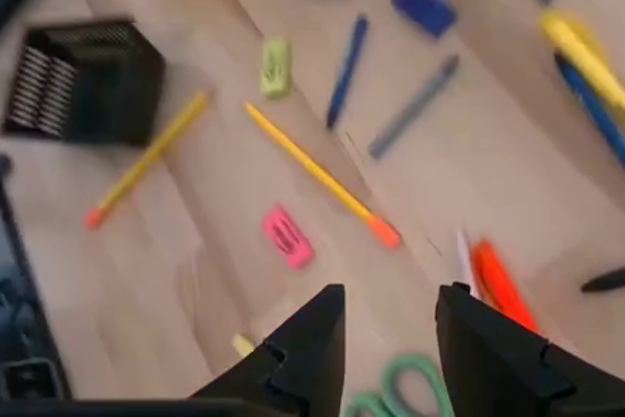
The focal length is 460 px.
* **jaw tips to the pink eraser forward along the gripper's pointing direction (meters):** 0.222
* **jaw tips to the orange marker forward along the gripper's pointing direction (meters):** 0.149
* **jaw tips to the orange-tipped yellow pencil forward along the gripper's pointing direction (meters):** 0.235
